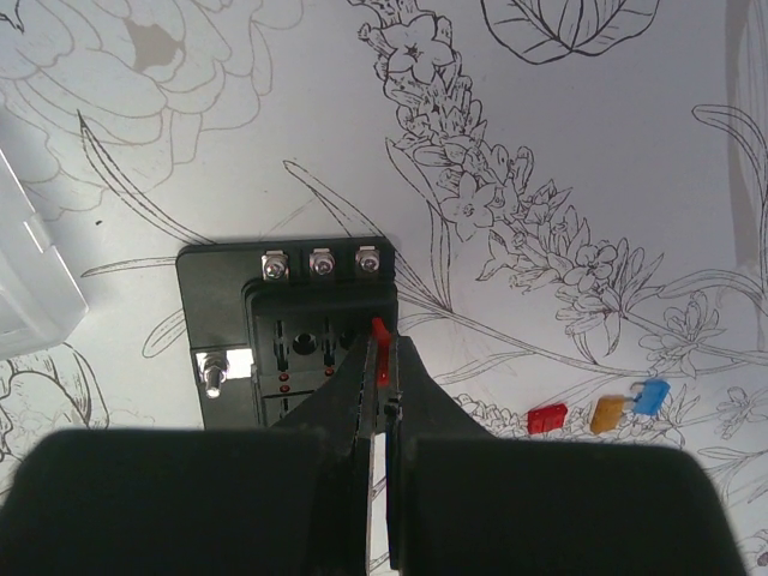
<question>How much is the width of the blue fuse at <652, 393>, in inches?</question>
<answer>roughly 0.6 inches</answer>
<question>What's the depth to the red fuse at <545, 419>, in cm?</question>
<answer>21.9 centimeters.</answer>
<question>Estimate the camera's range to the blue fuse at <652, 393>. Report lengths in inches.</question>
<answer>9.0 inches, roughly.</answer>
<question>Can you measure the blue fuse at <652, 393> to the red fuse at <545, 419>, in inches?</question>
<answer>About 2.3 inches apart.</answer>
